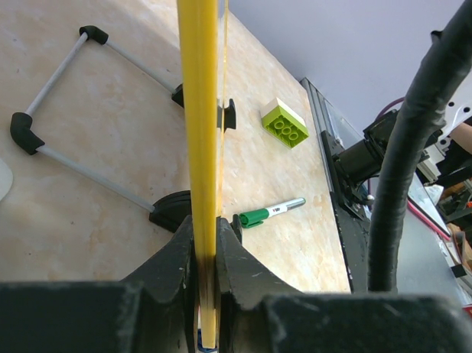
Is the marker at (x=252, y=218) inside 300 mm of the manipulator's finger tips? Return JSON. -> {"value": true}
